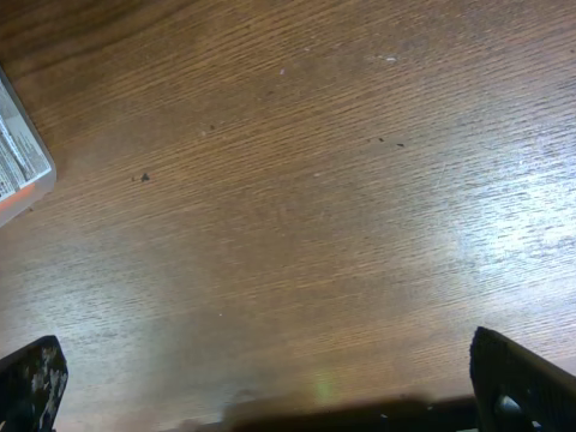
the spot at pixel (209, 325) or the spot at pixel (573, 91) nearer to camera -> the spot at pixel (573, 91)
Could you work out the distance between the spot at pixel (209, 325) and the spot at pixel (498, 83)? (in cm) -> 23.5 cm
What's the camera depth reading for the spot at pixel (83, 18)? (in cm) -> 19.7 cm
